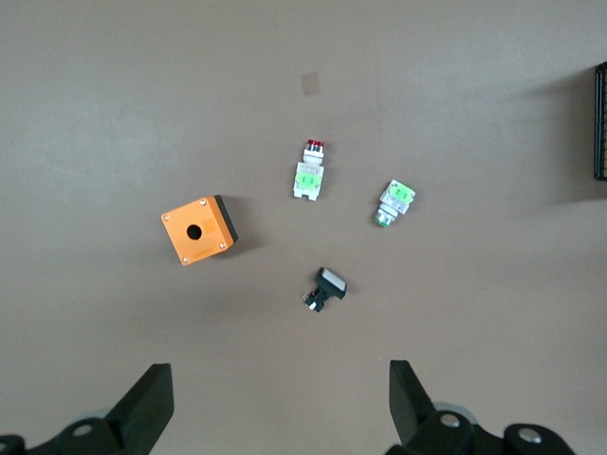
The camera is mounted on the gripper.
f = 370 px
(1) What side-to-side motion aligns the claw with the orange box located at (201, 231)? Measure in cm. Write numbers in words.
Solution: left fourteen centimetres
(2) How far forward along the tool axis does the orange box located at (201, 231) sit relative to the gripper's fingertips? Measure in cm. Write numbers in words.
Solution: thirty-six centimetres
